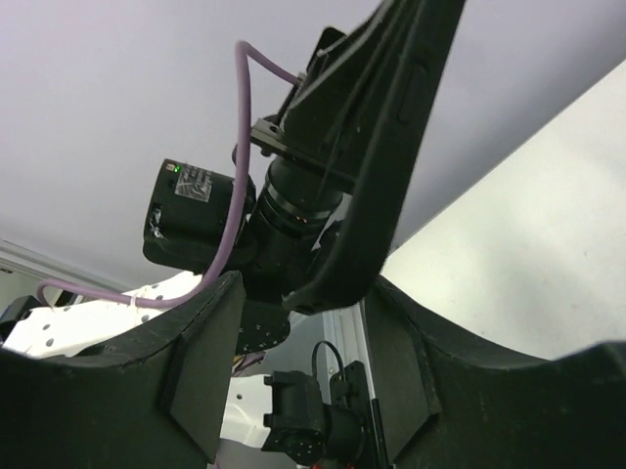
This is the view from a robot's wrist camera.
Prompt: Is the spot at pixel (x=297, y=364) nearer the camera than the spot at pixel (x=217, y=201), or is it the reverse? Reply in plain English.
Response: In this photo, of the spot at pixel (x=297, y=364) and the spot at pixel (x=217, y=201), the one closer to the camera is the spot at pixel (x=217, y=201).

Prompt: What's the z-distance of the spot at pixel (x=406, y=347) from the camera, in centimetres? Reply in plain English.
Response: The depth of the spot at pixel (x=406, y=347) is 9.1 centimetres.

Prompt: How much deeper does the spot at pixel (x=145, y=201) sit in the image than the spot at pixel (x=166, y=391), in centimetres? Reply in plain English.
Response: How much farther the spot at pixel (x=145, y=201) is than the spot at pixel (x=166, y=391) from the camera: 50.5 centimetres.

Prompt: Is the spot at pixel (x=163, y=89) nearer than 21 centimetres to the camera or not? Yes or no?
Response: No.

